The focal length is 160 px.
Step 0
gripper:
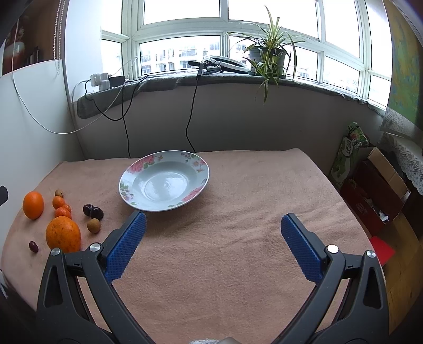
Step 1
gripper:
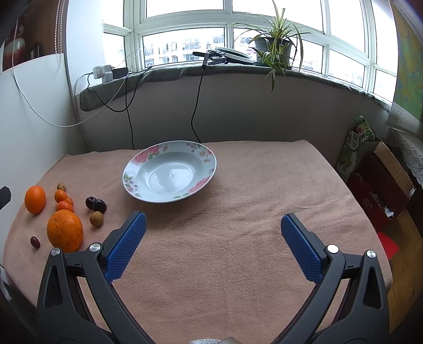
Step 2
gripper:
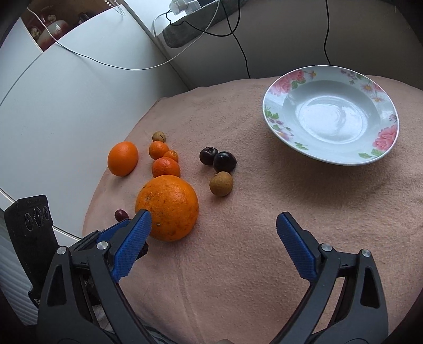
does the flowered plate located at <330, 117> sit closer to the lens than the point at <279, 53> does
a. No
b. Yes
b
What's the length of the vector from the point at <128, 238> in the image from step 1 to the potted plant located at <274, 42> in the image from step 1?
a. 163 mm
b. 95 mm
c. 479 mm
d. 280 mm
c
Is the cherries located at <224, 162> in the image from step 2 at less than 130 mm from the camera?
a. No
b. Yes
a
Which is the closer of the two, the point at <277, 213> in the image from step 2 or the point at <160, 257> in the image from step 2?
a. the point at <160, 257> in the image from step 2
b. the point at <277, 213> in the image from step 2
b
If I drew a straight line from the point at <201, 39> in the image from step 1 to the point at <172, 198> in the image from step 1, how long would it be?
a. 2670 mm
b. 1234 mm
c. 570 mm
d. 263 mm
b
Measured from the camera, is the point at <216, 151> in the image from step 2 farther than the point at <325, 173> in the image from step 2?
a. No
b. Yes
b
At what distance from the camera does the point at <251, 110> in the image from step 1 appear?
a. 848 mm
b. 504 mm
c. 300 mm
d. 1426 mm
b
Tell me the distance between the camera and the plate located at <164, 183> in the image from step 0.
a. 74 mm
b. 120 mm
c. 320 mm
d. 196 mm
c
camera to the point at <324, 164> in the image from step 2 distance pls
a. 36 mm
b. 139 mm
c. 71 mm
b
